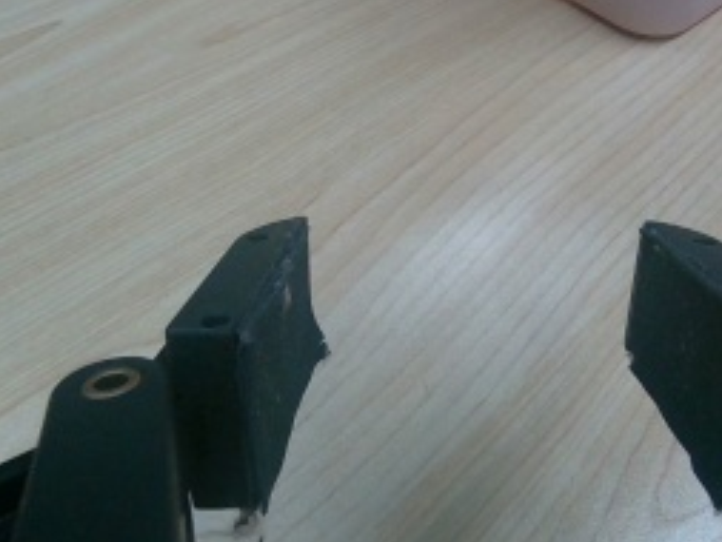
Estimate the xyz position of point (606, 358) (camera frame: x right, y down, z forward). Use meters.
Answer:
(0.065, 0.023, 0.158)

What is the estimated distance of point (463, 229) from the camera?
0.185m

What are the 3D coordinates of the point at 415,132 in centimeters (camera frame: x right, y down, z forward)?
(1.9, -4.8, 21.0)

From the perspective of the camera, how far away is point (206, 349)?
0.241 ft

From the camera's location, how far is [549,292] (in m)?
0.171

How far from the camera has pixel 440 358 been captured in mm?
163

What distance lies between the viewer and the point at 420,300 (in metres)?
0.173

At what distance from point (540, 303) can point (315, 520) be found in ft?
0.265

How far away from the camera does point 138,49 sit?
0.245 metres

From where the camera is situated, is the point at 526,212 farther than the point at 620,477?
Yes

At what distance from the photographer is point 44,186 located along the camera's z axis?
0.208 m

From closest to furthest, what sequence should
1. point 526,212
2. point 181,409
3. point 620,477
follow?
1. point 181,409
2. point 620,477
3. point 526,212

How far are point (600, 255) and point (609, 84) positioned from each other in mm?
78

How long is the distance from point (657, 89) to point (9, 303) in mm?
222

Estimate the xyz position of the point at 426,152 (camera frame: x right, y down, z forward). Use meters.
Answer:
(0.022, -0.040, 0.204)

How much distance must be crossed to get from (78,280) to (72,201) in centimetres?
3.2

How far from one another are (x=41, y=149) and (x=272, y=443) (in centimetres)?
17.6

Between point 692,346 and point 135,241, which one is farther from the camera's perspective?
point 135,241

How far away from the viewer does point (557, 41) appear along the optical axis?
9.13 inches

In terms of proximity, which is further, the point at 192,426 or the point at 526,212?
the point at 526,212

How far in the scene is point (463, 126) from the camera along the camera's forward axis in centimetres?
21.0

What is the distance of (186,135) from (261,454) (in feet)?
0.528

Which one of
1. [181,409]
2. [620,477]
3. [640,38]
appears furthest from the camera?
[640,38]
